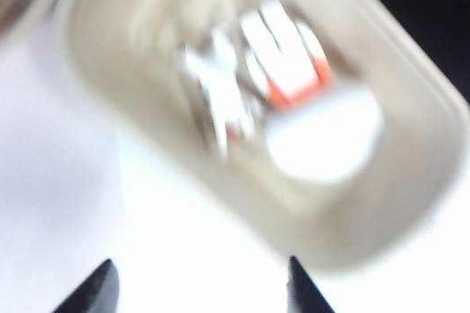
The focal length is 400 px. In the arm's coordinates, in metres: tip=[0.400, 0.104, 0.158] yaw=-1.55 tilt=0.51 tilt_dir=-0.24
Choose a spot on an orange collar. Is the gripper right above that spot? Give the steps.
Orange collar: pixel (295, 96)
Where the gripper would land: (199, 180)
Offset right in the image ≈ 0.047 m
Offset up in the image ≈ 0.037 m
Image right, in the arm's axes = (cos(yaw), sin(yaw)) = (cos(-1.55), sin(-1.55)) = (0.021, -1.000)
Image up, in the arm's axes = (-sin(yaw), cos(yaw)) = (1.000, 0.021)
Move = offset right × image right + offset up × image up = 0.047 × (0.021, -1.000) + 0.037 × (1.000, 0.021) = (0.038, -0.046) m
Goal = tip + move = (0.400, 0.104) + (0.038, -0.046) = (0.438, 0.058) m
Length of the move = √(0.038² + (-0.046)²) = 0.060 m
Lined up (within 0.02 m)? 0.060 ≥ 0.02, so no
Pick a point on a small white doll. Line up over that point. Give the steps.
Small white doll: pixel (217, 93)
Where the gripper would land: (199, 180)
Offset right in the image ≈ 0.009 m
Offset up in the image ≈ 0.037 m
Image right, in the arm's axes = (cos(yaw), sin(yaw)) = (cos(-1.55), sin(-1.55)) = (0.021, -1.000)
Image up, in the arm's axes = (-sin(yaw), cos(yaw)) = (1.000, 0.021)
Move = offset right × image right + offset up × image up = 0.009 × (0.021, -1.000) + 0.037 × (1.000, 0.021) = (0.037, -0.008) m
Goal = tip + move = (0.400, 0.104) + (0.037, -0.008) = (0.437, 0.096) m
Length of the move = √(0.037² + (-0.008)²) = 0.038 m
Lined up already (within 0.02 m)? 0.038 ≥ 0.02, so no
